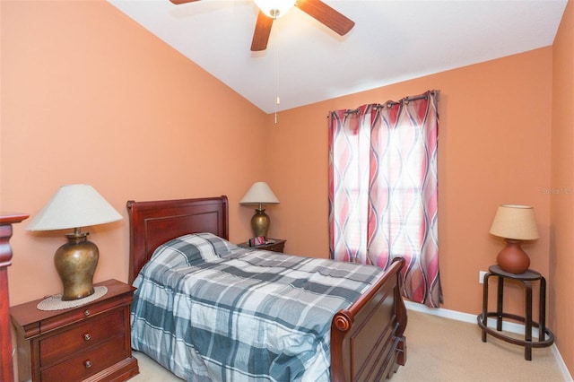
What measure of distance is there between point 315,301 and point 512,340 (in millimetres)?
1740

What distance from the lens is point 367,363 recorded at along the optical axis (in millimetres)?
1556

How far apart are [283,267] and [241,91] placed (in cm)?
244

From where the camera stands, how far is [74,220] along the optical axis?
171 centimetres

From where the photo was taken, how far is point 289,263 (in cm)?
244

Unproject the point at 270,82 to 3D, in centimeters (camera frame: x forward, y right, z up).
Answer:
(334, -20, 134)

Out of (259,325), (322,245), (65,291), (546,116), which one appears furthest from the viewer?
(322,245)

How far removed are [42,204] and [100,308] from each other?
88 cm

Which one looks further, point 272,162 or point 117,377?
point 272,162

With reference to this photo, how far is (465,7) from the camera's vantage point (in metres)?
2.05

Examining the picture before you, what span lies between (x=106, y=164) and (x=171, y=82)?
111 centimetres

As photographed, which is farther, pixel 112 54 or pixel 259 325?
pixel 112 54

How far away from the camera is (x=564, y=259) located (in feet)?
6.39

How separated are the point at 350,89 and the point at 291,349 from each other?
9.46 feet

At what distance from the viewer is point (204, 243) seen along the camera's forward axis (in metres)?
2.70

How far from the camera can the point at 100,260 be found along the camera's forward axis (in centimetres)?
230

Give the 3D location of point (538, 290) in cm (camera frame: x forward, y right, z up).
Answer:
(238, 221, -88)

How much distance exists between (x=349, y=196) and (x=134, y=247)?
2.38m

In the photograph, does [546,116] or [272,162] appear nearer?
[546,116]

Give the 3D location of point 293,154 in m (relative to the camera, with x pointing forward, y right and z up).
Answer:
(3.89, 0.10, 0.52)

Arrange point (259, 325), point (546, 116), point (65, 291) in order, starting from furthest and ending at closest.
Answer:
1. point (546, 116)
2. point (65, 291)
3. point (259, 325)

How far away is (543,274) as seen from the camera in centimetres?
237

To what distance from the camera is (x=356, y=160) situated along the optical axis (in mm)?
3328
